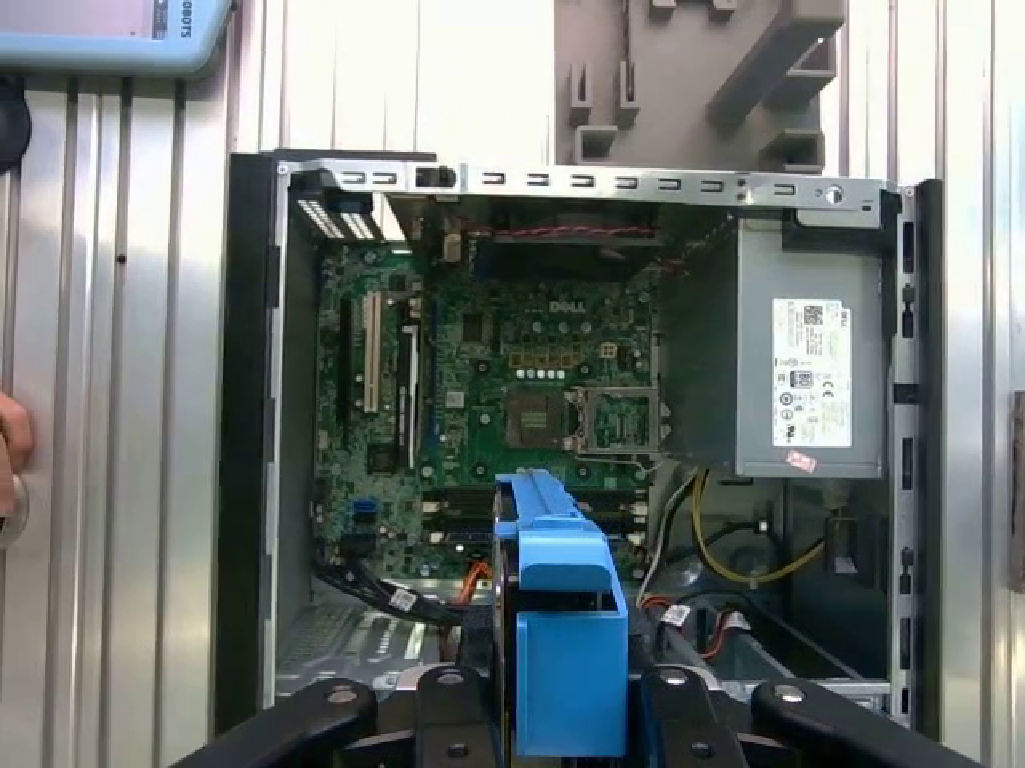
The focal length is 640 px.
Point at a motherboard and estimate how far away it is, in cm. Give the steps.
Position in the image: (460, 376)
Edge pixels: (318, 409), (660, 417)
Apparent size = √((660 - 318)² + (417 - 409)²) = 342 px
Actual size ≈ 24.5 cm
Depth = focal length · actual size / apparent size = 640 · 24.5 / 342 = 45.8 cm
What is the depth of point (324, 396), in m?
0.461
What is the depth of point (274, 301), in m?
0.311
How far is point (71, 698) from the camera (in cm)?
46.5
